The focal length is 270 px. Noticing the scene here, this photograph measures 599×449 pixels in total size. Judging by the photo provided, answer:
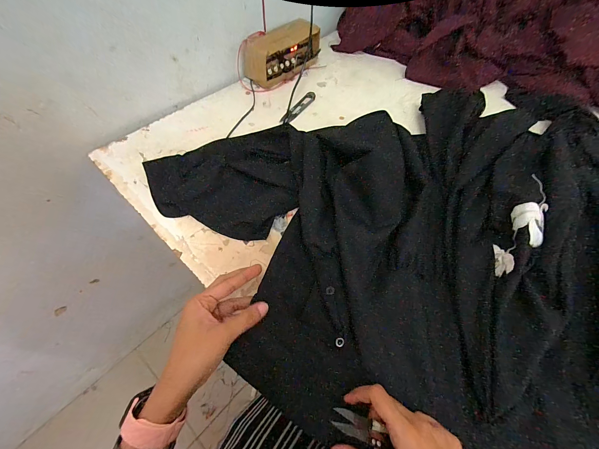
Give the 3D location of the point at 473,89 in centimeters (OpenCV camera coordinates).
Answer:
(38.4, -29.8, 59.5)

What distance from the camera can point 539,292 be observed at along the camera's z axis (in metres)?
0.332

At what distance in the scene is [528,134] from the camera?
1.584 feet

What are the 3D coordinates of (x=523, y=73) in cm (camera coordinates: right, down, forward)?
(51.2, -34.5, 61.5)

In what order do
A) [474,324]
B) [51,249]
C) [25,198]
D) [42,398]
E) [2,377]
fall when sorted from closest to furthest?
[474,324] < [25,198] < [51,249] < [2,377] < [42,398]

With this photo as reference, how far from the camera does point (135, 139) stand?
0.508 metres

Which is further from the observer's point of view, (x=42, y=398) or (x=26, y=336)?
(x=42, y=398)

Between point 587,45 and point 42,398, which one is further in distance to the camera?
point 42,398

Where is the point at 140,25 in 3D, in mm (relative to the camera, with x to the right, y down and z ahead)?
(-262, -328, 443)

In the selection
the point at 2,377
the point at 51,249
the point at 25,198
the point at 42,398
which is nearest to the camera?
the point at 25,198

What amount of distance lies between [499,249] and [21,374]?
110.4cm

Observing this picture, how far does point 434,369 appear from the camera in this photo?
1.046 ft

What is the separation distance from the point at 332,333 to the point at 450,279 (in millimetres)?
171

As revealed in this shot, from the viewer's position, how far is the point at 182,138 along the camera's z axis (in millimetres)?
524

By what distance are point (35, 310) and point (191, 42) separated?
2.203 feet

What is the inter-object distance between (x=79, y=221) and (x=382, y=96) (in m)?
0.735

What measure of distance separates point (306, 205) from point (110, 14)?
16.39 inches

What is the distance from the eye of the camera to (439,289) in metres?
0.354

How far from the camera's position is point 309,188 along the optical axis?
1.377 feet

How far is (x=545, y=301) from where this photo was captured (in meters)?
0.330

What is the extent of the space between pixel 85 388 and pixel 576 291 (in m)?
1.324

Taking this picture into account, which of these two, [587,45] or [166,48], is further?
[587,45]

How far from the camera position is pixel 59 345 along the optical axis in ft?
2.407
